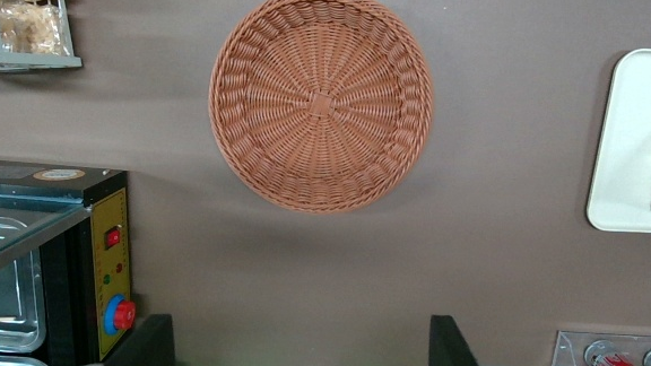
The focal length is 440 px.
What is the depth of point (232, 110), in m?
0.60
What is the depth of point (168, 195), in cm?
66.4
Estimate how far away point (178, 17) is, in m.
0.60
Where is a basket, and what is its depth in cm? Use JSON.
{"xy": [320, 88], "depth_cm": 60.9}
